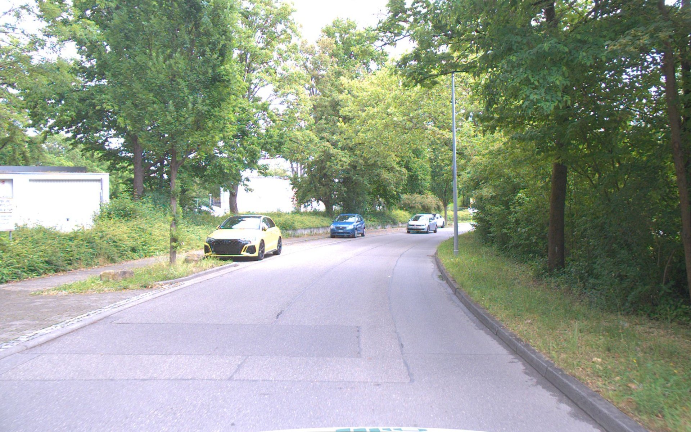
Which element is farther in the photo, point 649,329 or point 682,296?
point 682,296

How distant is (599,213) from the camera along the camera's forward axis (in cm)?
1162

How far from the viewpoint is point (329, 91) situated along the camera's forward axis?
48255 mm

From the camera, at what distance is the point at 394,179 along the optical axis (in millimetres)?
44460

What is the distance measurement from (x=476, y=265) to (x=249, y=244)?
7168 millimetres

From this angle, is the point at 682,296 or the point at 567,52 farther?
the point at 682,296

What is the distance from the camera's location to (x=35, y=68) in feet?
51.0

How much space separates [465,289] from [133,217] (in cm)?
1419

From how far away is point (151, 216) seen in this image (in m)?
22.8

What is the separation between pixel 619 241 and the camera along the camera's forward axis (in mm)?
10410

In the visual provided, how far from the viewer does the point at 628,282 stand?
10513 millimetres

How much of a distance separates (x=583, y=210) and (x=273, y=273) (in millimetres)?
7845

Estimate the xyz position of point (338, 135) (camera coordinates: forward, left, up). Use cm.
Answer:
(4201, 91, 532)

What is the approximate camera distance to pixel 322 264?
59.1 feet

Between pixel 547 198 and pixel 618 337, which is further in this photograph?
pixel 547 198

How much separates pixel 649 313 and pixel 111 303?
849 cm

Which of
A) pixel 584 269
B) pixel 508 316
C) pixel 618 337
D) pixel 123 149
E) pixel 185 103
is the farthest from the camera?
pixel 123 149

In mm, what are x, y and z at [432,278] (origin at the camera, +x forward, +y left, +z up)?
(14603, -2043, -1581)

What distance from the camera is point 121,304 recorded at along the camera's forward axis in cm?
975

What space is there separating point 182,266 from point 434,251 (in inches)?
508

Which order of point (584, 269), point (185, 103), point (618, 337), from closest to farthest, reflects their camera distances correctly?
point (618, 337) → point (584, 269) → point (185, 103)

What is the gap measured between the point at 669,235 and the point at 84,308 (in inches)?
360

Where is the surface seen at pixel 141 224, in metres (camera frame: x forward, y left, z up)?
(21.11, 7.60, -0.43)
